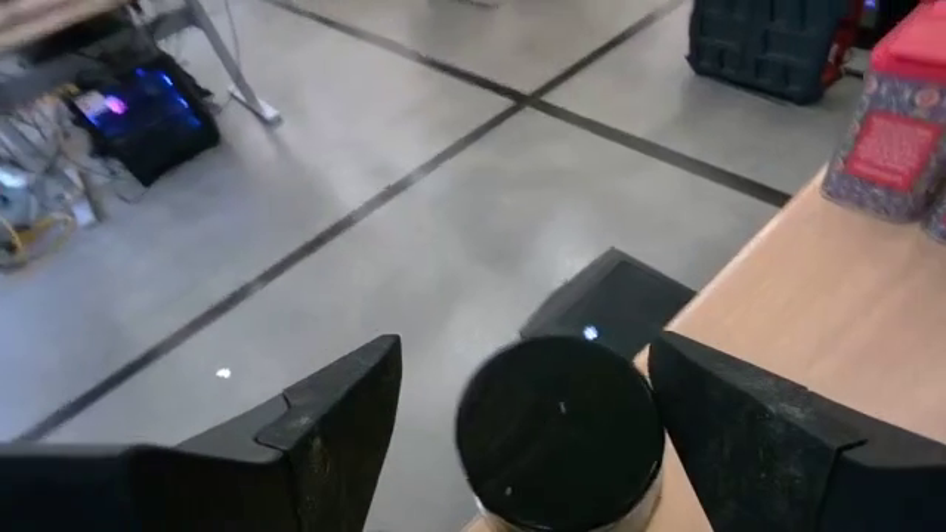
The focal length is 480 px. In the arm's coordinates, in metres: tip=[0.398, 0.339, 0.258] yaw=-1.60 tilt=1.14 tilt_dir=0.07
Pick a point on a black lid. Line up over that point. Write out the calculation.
Black lid: at (559, 442)
Going straight down, the gripper lands at: (521, 356)
Error right in the picture ≈ 0.006 m
Error up in the picture ≈ -0.020 m
Picture right, in the arm's axes = (cos(yaw), sin(yaw)) = (cos(-1.60), sin(-1.60)) = (-0.029, -1.000)
Picture up, in the arm's axes = (-sin(yaw), cos(yaw)) = (1.000, -0.029)
Move = error right × picture right + error up × picture up = 0.006 × (-0.029, -1.000) + (-0.020) × (1.000, -0.029) = (-0.020, -0.005) m
Target = tip + move = (0.398, 0.339) + (-0.020, -0.005) = (0.378, 0.334) m
Length of the move = √((-0.020)² + (-0.005)²) = 0.021 m
Lined up before moving (within 0.02 m)? 0.021 ≥ 0.02, so no
